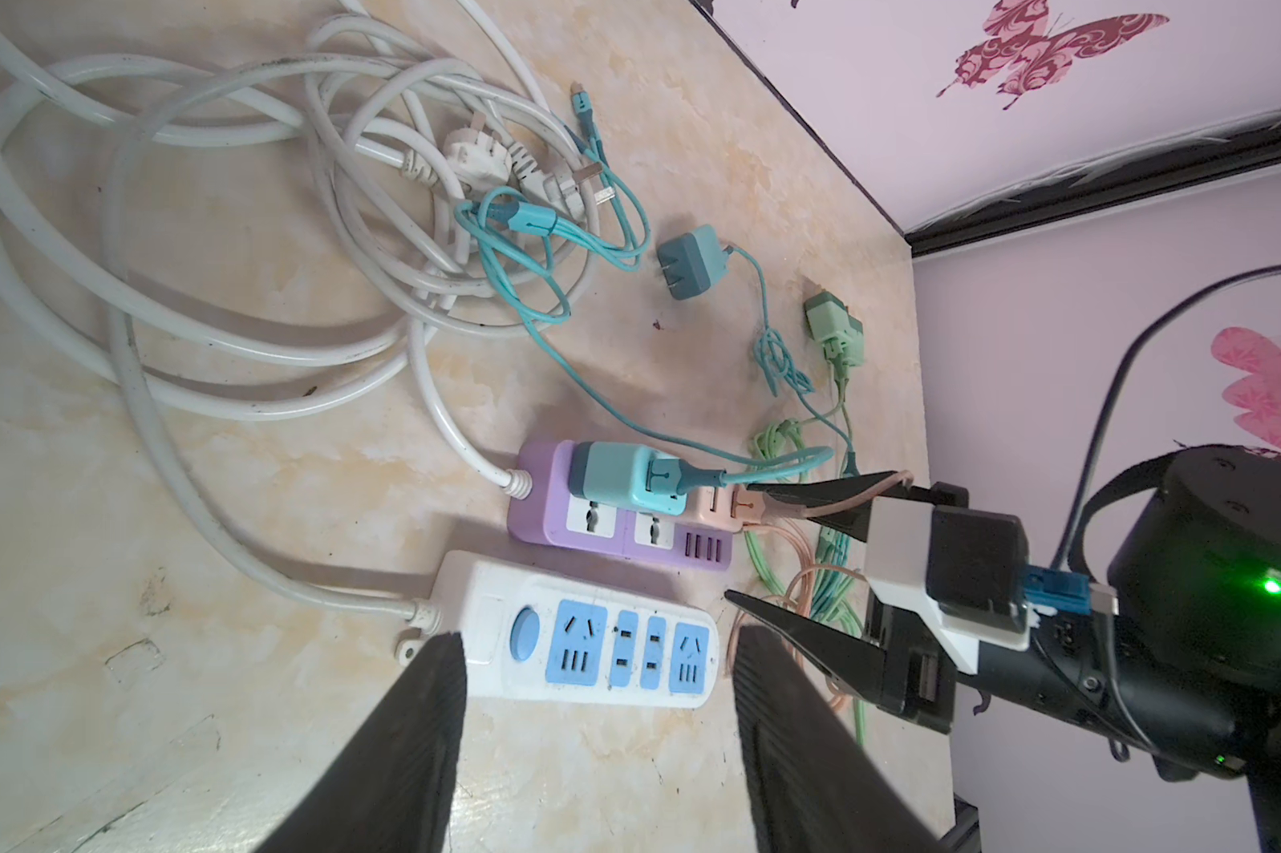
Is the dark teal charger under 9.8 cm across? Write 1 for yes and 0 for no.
1
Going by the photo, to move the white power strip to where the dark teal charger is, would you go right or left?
Right.
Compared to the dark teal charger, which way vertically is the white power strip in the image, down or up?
Down.
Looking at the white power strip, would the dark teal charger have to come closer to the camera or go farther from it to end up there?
Closer.
